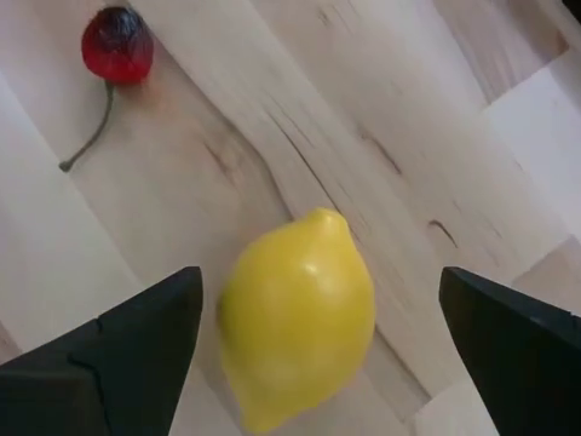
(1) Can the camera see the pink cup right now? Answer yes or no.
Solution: No.
(2) How much distance separates the camera from the red cherry (cm)?
Solution: 12.4
(3) Locate the yellow toy lemon and estimate the distance from the camera (cm).
Solution: x=298, y=317, 10.3 centimeters
